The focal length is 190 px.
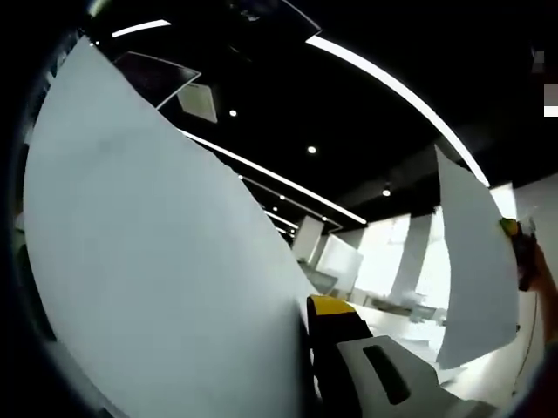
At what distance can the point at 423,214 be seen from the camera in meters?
3.028

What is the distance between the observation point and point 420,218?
10.012 ft

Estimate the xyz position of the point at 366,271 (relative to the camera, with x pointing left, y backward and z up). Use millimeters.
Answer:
(-1689, -4006, -1481)

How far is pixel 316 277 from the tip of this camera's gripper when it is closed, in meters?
1.335

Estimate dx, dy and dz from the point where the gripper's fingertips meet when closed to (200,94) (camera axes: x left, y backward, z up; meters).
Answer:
(1.555, -2.147, 1.934)

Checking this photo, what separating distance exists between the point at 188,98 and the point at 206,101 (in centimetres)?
44.6

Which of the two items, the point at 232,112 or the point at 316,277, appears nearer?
the point at 316,277

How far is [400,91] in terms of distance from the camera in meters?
1.248

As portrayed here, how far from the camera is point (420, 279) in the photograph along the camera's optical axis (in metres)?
2.411

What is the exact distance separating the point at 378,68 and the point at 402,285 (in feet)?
10.749

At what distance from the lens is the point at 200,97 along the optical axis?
233.0 cm

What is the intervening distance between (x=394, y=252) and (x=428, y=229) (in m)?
0.945

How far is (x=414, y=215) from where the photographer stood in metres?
3.269

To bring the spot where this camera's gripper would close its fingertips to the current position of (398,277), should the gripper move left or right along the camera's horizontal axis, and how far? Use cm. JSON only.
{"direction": "right", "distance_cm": 193.1}

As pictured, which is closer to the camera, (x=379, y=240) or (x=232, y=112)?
(x=232, y=112)

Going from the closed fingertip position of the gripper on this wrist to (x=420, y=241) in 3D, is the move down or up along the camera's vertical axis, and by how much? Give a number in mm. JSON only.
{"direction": "down", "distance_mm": 547}

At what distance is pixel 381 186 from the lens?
10.571 ft

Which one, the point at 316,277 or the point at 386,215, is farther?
the point at 386,215

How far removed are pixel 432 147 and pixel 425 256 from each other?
184.4 cm

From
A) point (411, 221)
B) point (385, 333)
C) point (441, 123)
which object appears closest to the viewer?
point (385, 333)

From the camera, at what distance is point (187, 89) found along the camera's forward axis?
2.182 metres

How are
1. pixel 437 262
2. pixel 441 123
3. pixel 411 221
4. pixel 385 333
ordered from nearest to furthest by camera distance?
pixel 385 333, pixel 441 123, pixel 437 262, pixel 411 221

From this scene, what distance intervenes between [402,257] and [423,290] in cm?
90.1

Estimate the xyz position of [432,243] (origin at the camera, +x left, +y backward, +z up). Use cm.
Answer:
(-238.4, -254.1, -59.5)

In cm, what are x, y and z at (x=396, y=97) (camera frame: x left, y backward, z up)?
(-111.5, -153.9, 125.4)

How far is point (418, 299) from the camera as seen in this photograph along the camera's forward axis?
1.897 meters

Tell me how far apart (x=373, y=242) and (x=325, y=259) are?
2809 mm
